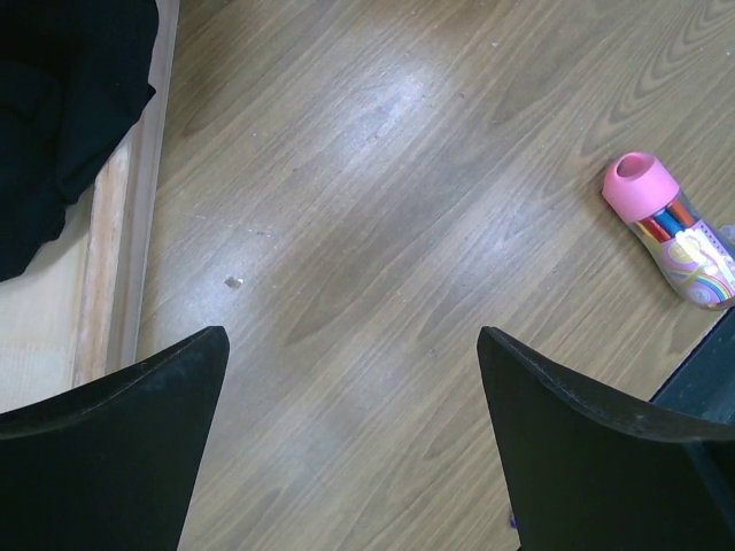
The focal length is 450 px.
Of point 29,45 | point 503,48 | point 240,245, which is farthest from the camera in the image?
point 503,48

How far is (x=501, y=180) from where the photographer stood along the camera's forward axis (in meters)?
0.34

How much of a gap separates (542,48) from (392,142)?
138 mm

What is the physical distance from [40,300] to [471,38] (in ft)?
1.13

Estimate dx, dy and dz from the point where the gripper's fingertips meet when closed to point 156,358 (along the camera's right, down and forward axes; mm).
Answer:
(-48, 1, -36)

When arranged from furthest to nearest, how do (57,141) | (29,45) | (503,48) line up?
(503,48)
(57,141)
(29,45)

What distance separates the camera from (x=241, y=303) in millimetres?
311

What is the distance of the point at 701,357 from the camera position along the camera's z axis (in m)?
0.37

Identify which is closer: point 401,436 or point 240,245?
point 240,245

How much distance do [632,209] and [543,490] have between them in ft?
0.95

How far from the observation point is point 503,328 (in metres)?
0.34

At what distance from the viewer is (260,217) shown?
310mm

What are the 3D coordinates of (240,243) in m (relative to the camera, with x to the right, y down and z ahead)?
(-0.089, -0.025, 0.309)

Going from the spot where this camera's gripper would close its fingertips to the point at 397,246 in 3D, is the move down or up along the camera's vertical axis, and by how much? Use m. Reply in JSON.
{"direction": "up", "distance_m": 0.044}

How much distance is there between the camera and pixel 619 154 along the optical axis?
35.0 centimetres

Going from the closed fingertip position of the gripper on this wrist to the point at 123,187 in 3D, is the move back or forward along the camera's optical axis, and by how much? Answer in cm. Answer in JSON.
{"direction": "forward", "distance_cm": 9.7}

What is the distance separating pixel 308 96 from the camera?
31.1cm

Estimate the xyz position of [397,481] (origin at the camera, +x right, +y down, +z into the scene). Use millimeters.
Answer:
(20, 150, 335)

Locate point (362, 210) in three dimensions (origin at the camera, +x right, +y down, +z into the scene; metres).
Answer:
(-0.006, -0.050, 0.321)

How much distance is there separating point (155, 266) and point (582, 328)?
320 millimetres

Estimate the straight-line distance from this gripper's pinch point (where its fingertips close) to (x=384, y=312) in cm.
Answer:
17.9

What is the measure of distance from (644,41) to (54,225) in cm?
43.6

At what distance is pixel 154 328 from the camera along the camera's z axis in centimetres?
30.2

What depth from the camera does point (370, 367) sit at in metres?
0.33

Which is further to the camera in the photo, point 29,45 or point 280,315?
point 280,315

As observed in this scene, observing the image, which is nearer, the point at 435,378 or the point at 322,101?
the point at 322,101

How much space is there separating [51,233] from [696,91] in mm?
477
